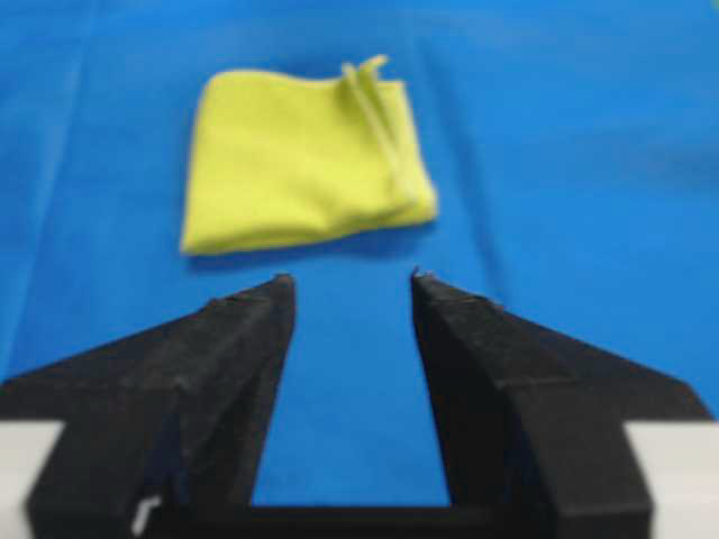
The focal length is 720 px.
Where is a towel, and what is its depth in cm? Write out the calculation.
Position in the image: (303, 158)
Opposite edges: (188, 166), (418, 142)
Size in the image = √((418 − 188)² + (166 − 142)²) = 231 px
Actual size ≈ 14.9 cm
Depth = focal length × actual size / size in the image = 720 × 14.9 / 231 = 46.4 cm
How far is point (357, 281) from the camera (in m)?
0.42
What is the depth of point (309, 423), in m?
0.37
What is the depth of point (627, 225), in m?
0.42
